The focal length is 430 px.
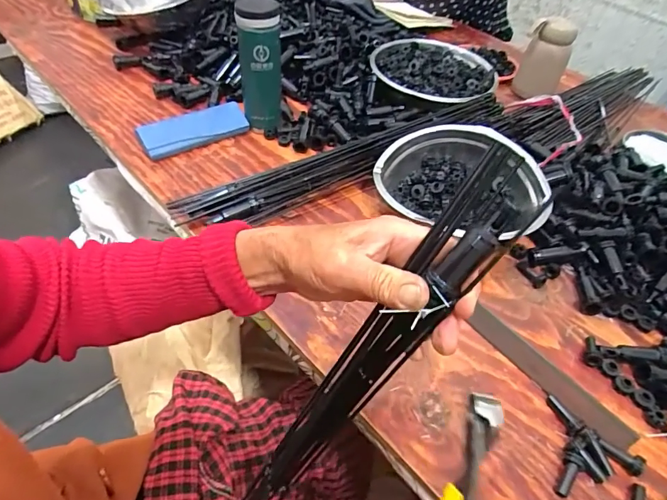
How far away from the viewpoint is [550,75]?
0.84m

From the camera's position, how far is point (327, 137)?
0.69 m

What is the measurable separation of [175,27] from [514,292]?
2.684 ft

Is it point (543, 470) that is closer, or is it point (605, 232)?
point (543, 470)

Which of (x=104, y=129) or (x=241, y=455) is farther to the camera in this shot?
(x=104, y=129)

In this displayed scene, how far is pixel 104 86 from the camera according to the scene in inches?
30.96

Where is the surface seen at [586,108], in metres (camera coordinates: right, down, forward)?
(0.480, -0.269, 0.810)

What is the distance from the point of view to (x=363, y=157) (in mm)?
620

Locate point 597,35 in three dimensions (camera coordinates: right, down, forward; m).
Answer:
(0.971, -0.789, 1.572)

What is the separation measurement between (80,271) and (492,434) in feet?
0.99

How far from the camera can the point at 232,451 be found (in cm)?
52.3

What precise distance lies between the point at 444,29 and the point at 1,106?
2050 mm

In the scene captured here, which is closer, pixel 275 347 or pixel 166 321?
pixel 166 321

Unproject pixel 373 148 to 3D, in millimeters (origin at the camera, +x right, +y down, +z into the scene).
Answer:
(59, -148, 625)

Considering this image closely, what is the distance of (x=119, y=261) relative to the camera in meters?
0.33

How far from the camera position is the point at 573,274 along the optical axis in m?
0.55

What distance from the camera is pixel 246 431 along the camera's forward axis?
1.850 feet

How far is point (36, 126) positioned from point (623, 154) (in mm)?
2446

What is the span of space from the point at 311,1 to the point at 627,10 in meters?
1.23

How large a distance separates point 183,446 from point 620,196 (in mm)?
628

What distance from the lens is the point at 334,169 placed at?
0.61 meters

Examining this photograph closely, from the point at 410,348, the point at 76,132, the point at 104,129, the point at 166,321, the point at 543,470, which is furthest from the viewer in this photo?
the point at 76,132

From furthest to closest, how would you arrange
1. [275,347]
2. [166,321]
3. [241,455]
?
[275,347] → [241,455] → [166,321]
